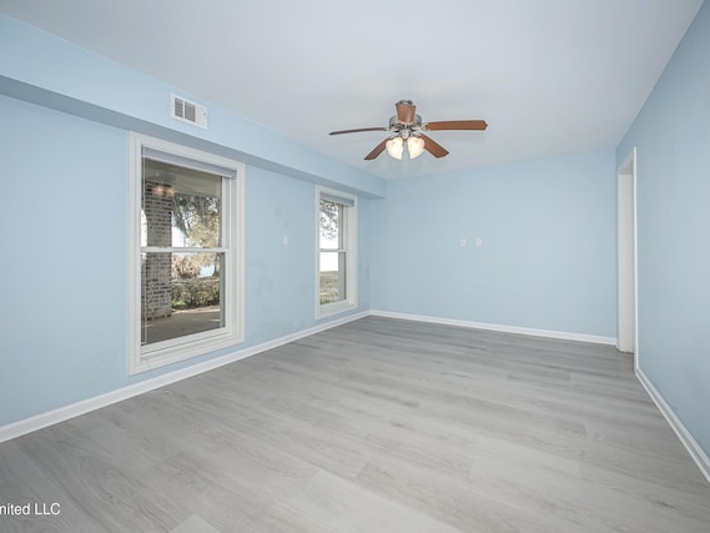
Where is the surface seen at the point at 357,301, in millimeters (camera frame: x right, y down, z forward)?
(41, 643, 5778)

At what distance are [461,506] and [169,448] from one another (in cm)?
169

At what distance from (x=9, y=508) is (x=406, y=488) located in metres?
1.89

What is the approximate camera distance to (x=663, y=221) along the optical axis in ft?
7.66

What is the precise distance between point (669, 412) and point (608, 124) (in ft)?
9.02

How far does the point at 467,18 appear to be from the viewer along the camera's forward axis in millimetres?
1829

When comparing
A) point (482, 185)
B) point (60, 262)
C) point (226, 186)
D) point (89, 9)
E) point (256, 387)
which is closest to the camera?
point (89, 9)

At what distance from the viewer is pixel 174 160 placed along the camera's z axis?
2.98 metres

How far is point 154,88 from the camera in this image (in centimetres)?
245

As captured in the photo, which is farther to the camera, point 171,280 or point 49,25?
point 171,280

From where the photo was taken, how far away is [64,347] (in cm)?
225

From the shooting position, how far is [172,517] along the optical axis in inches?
55.6

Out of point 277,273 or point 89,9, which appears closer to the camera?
point 89,9

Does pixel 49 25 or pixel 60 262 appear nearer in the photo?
pixel 49 25

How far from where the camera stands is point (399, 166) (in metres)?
4.87

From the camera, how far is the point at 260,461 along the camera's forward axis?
71.2 inches

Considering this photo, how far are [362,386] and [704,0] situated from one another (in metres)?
3.28

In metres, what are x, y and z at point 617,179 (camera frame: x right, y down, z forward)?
(3.22, -1.07, 3.89)

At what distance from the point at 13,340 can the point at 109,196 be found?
1159mm

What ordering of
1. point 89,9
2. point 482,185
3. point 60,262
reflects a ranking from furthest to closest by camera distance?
point 482,185 → point 60,262 → point 89,9

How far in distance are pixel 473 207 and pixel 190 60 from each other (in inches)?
164

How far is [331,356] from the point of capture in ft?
12.0

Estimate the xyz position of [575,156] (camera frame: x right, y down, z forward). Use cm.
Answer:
(299, -149, 428)
